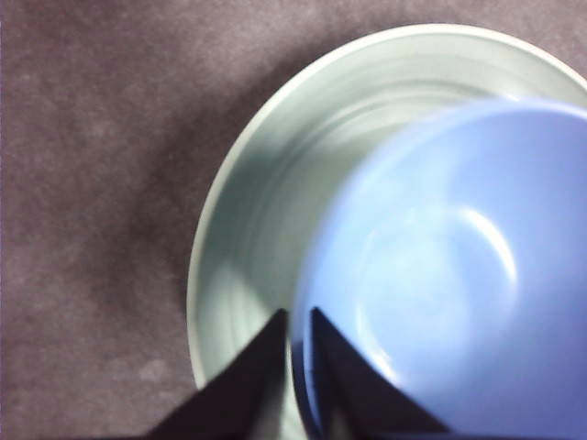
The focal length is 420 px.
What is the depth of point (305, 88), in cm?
15.7
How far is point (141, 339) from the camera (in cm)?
15.4
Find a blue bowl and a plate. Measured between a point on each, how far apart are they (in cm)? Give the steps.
Blue bowl: at (439, 275), depth ≈ 16.1 cm
Plate: at (266, 203), depth ≈ 15.8 cm
Difference in the image plane ≈ 7.2 cm
Depth difference = 16.1 − 15.8 = 0.3 cm
Distance = √(difference in the image plane² + depth difference²) = √(7.2² + 0.3²) = 7.2 cm
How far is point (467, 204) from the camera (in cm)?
15.7
